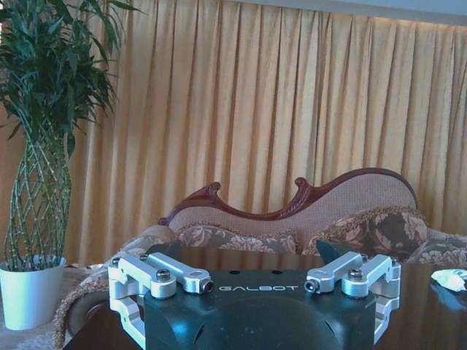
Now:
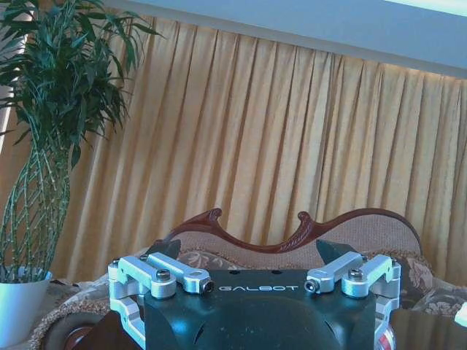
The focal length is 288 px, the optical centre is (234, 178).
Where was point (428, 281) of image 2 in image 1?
[423, 233]
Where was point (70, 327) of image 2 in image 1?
[89, 305]
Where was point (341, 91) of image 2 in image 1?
[331, 51]
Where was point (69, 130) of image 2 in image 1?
[60, 120]
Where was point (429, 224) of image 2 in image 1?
[425, 178]
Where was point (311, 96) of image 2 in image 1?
[301, 59]
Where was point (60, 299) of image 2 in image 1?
[76, 281]
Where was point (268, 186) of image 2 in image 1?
[264, 155]
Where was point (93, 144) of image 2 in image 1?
[86, 131]
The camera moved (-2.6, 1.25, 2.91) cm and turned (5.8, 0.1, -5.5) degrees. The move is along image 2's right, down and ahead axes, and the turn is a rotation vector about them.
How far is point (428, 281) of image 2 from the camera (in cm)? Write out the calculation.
Same point in image 1: (423, 233)
Lens distortion: small
With the camera's turn undone = (423, 233) rotated by (-5.8, -0.1, 5.5) degrees = (420, 282)
Shift in x = 420 - 428 = -8 px, too small to triangulate
Estimated depth ≈ 153.2 cm
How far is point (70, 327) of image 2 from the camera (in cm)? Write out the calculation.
Same point in image 1: (89, 305)
Lens distortion: small
With the camera's turn undone = (89, 305) rotated by (-5.8, -0.1, 5.5) degrees = (68, 326)
Shift in x = 68 - 70 = -2 px, too small to triangulate
Estimated depth ≈ 85.8 cm
